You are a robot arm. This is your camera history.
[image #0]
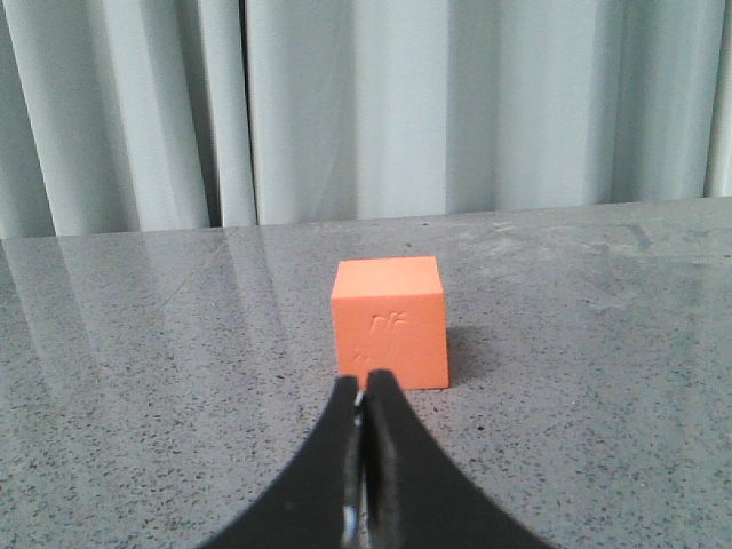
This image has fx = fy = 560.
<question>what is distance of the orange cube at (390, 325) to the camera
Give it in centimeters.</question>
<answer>Somewhere near 30.5 centimetres.</answer>
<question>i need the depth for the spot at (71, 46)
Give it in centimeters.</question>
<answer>I'd estimate 65.3 centimetres.</answer>
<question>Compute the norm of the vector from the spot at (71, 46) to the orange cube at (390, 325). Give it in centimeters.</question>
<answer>Around 56.8 centimetres, point to point.</answer>
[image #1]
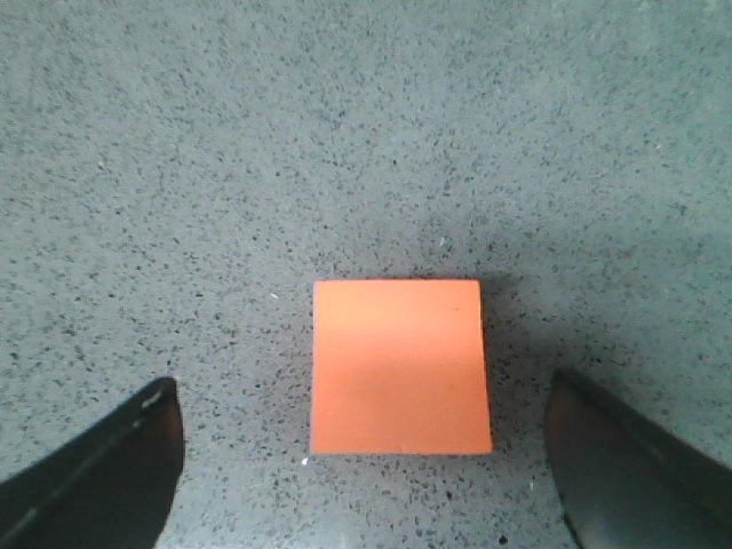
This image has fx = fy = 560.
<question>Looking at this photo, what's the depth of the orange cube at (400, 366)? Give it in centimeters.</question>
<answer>Approximately 19.8 centimetres.</answer>
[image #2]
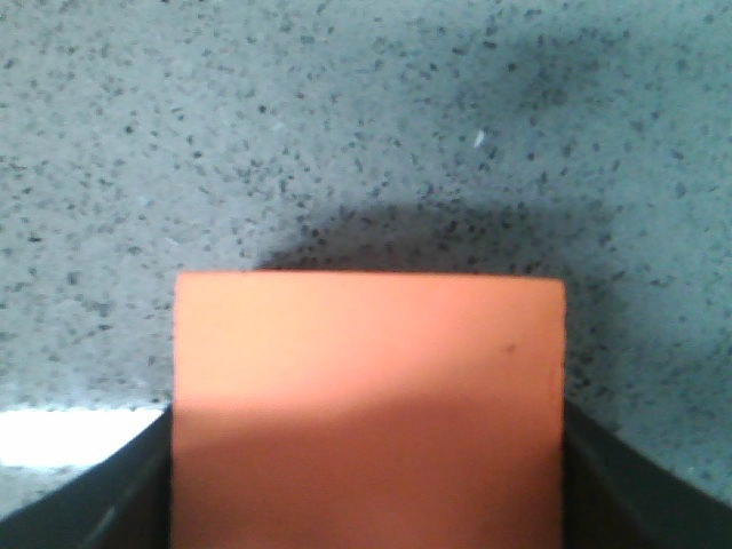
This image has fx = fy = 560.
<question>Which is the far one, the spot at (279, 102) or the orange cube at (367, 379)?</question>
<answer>I think the spot at (279, 102).</answer>
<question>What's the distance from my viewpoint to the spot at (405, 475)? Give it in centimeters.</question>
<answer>Looks like 8.7 centimetres.</answer>
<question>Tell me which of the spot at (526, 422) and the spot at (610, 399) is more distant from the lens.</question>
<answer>The spot at (610, 399) is farther.</answer>
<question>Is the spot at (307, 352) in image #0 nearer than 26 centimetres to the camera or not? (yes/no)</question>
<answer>no</answer>
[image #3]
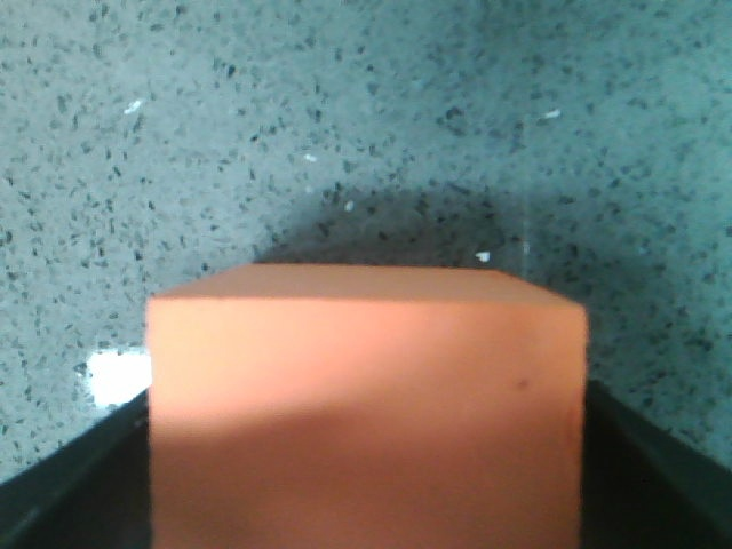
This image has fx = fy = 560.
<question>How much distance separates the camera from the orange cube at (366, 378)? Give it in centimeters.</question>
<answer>Approximately 7.8 centimetres.</answer>
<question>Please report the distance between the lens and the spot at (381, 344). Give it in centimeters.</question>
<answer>It's about 7.8 centimetres away.</answer>
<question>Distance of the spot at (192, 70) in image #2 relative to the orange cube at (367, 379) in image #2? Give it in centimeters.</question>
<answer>Best guess: 10.3 centimetres.</answer>
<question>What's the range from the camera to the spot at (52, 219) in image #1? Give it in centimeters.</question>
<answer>I'd say 28.1 centimetres.</answer>
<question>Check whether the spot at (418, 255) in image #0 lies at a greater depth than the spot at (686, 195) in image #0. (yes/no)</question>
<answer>no</answer>
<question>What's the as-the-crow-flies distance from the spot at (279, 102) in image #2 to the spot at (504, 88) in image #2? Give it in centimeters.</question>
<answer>~6.0 centimetres</answer>
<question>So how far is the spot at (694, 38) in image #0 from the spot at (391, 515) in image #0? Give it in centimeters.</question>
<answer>Looks like 67.8 centimetres.</answer>
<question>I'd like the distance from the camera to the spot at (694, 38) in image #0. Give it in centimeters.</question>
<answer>Roughly 59.1 centimetres from the viewpoint.</answer>
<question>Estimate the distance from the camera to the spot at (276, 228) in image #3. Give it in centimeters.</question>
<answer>13.6 centimetres from the camera.</answer>
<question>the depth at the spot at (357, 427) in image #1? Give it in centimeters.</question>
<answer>About 19.2 centimetres from the camera.</answer>
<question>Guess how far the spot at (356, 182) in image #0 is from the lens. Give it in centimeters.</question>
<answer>About 68.3 centimetres from the camera.</answer>
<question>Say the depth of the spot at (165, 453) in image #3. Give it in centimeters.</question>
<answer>That's 7.9 centimetres.</answer>
